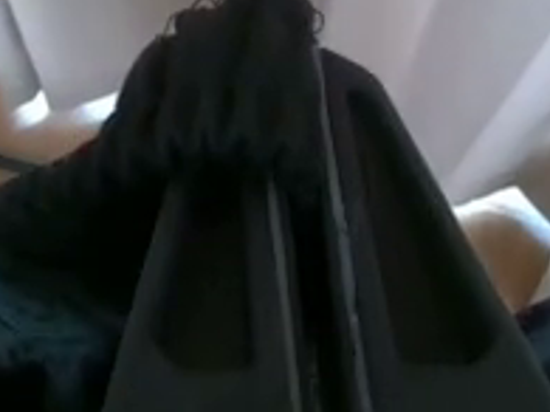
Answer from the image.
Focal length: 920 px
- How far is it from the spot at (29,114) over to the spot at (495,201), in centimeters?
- 71.2 cm
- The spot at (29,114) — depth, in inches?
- 54.8 in
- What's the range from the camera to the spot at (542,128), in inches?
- 43.7 in
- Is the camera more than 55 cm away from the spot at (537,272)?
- Yep
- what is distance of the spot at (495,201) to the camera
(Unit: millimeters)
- 1323 mm
